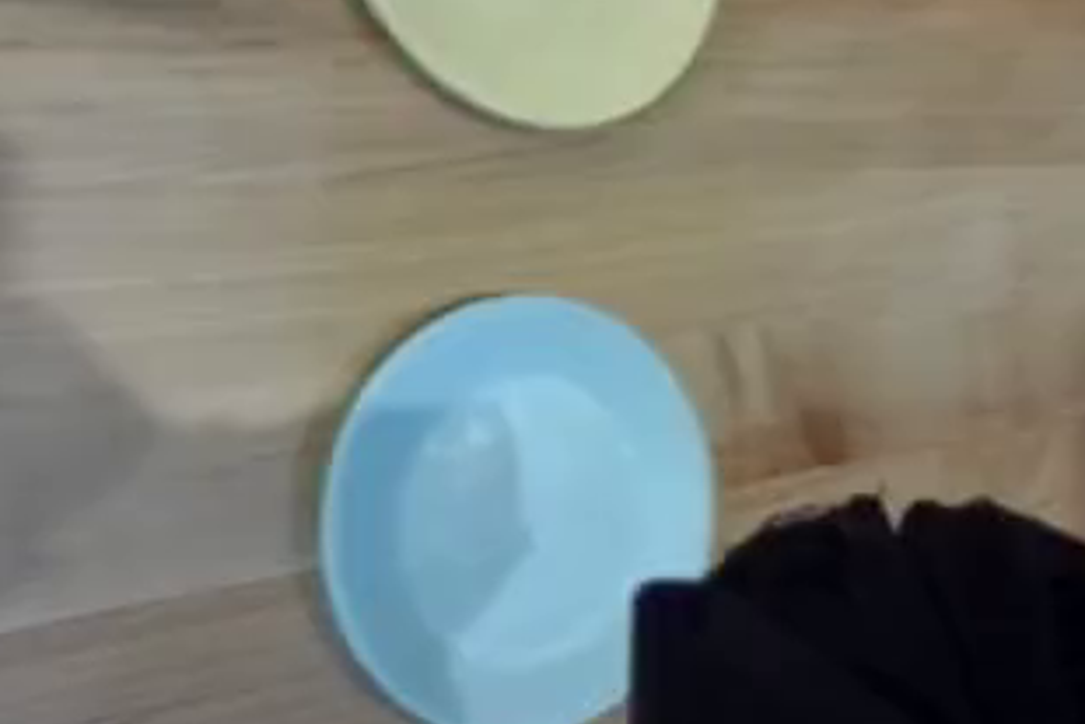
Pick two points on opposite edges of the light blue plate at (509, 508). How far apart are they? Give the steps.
Real size: about 11.4 cm
Edge pixels: (394, 703), (624, 323)
Size in pixels = sqrt((624 - 394)^2 + (703 - 323)^2) = 444 px
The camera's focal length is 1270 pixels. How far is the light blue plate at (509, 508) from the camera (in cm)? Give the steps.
Distance = focal length * real size / size in pixels = 1270 * 11.4 / 444 = 32.6 cm
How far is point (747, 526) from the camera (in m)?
0.38
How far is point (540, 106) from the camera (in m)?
0.33
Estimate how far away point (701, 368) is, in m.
0.37
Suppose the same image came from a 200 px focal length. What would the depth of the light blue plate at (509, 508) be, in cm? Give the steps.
Distance = focal length * real size / size in pixels = 200 * 11.4 / 444 = 5.1 cm
